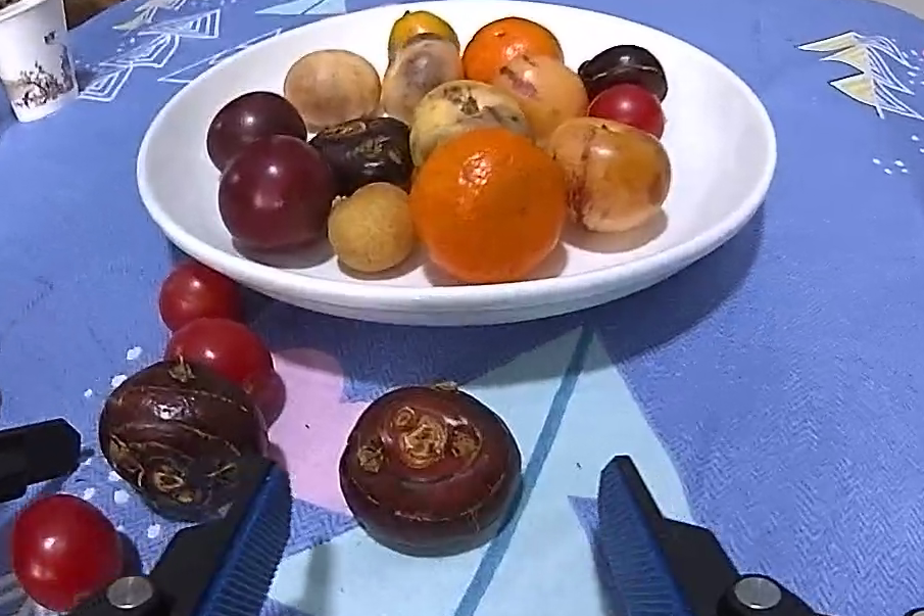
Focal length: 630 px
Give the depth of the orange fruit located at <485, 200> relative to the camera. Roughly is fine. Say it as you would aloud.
seventeen centimetres

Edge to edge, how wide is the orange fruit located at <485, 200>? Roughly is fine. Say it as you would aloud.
five centimetres

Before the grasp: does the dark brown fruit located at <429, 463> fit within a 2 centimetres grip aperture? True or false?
false

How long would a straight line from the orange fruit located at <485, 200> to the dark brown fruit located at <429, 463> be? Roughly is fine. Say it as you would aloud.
eight centimetres

